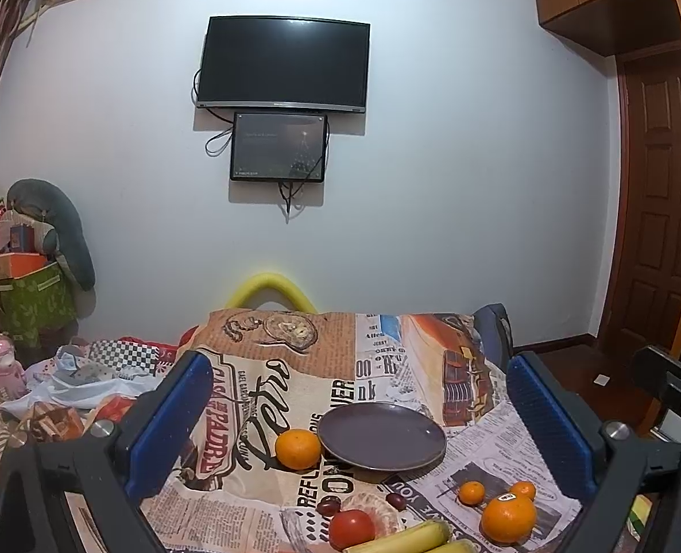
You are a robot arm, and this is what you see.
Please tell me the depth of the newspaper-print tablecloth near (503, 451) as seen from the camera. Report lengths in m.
0.457

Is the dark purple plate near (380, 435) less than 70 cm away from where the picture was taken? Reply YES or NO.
YES

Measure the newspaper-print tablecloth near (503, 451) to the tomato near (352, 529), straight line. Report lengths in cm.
28.6

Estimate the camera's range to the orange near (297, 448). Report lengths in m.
0.432

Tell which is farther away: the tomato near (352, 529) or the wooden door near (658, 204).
wooden door

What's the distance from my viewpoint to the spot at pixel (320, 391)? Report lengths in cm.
64.0

